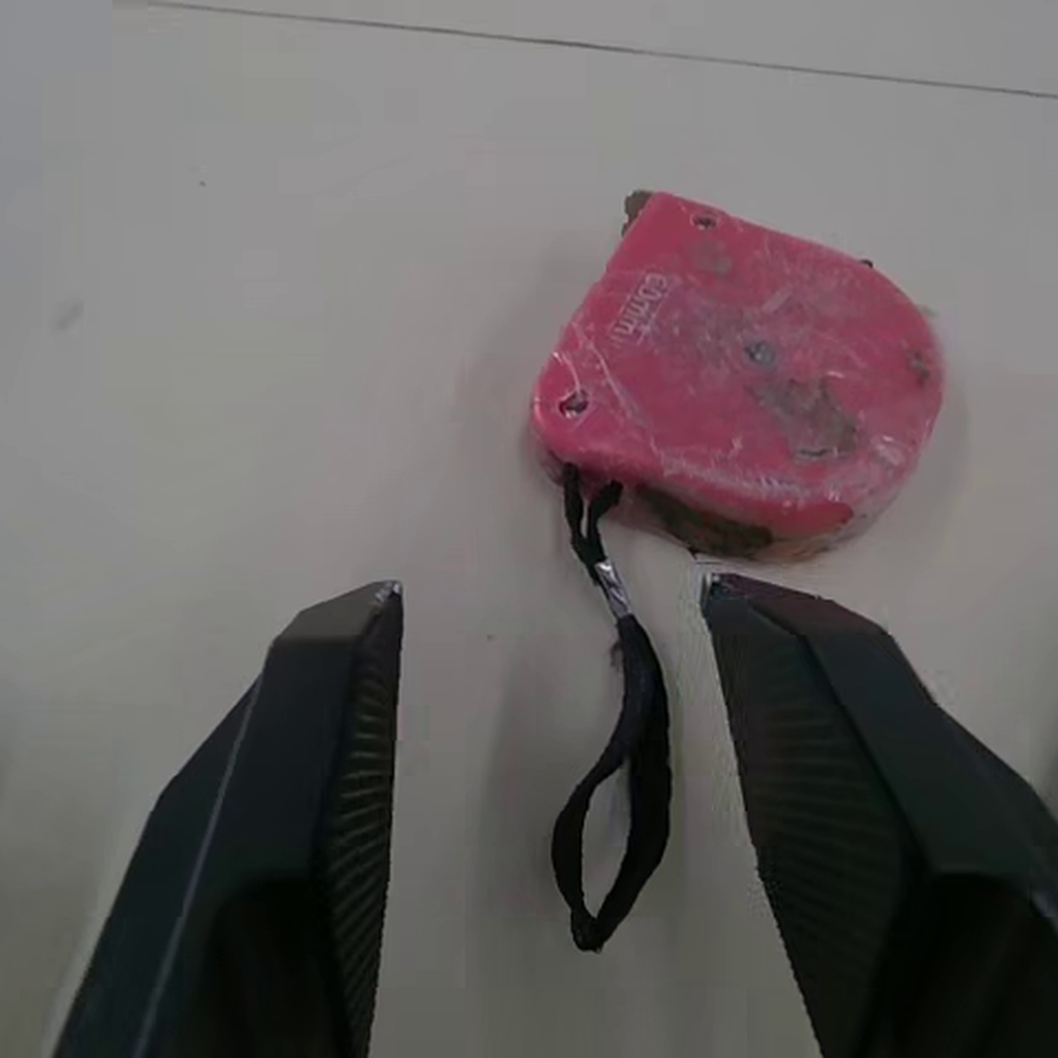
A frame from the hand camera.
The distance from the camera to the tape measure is 13.3 centimeters.
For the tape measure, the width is 5.7 centimeters.
